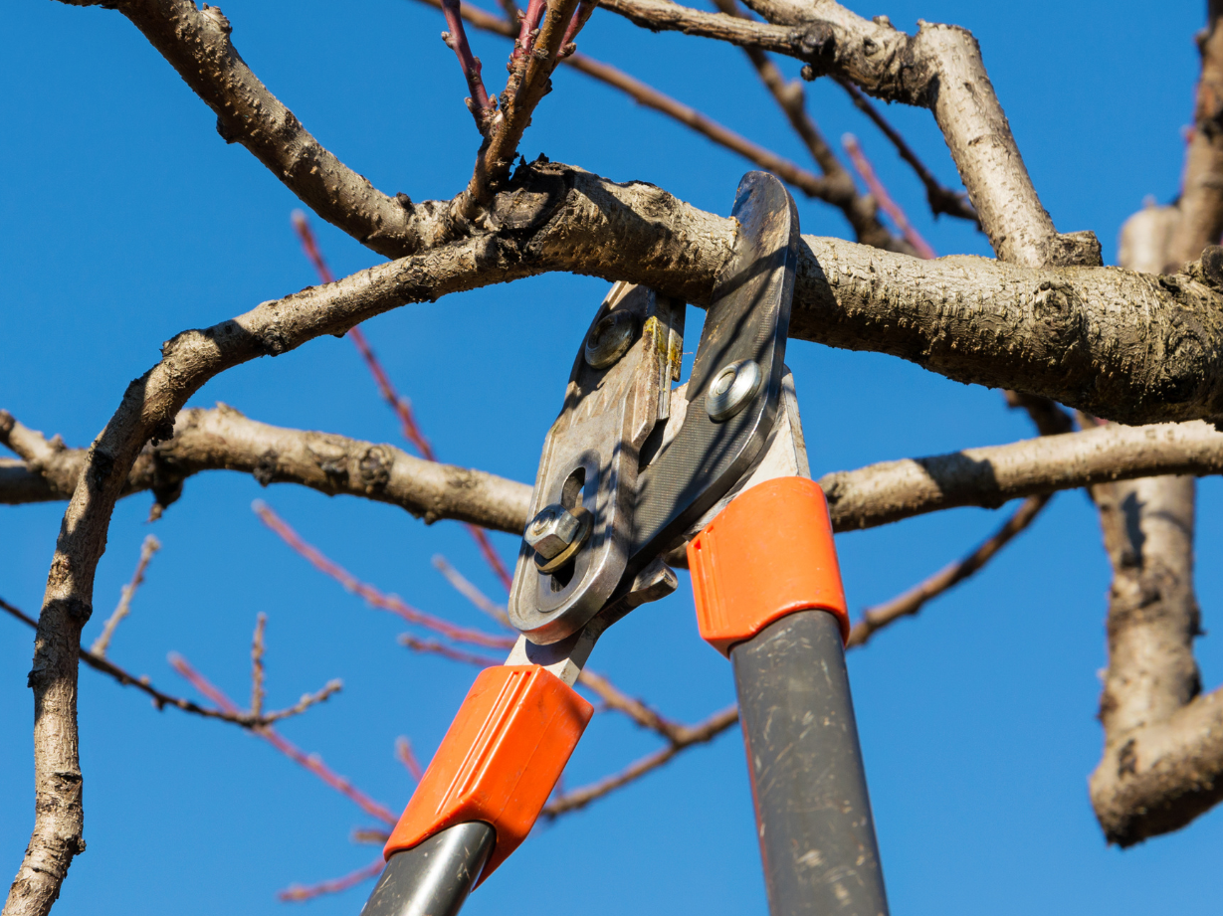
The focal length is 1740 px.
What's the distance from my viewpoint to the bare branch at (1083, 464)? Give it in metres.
0.943 metres

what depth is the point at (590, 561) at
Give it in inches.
23.5 inches

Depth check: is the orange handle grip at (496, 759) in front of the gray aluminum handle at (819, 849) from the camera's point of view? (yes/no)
no

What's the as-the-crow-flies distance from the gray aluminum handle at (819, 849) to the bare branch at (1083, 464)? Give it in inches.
20.6 inches

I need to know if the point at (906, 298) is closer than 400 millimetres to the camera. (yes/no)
no

